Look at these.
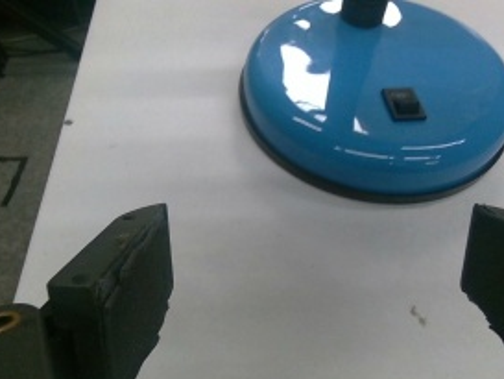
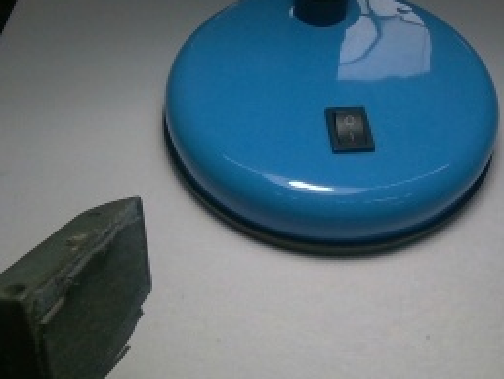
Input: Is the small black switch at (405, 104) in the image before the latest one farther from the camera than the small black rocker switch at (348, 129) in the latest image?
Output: yes
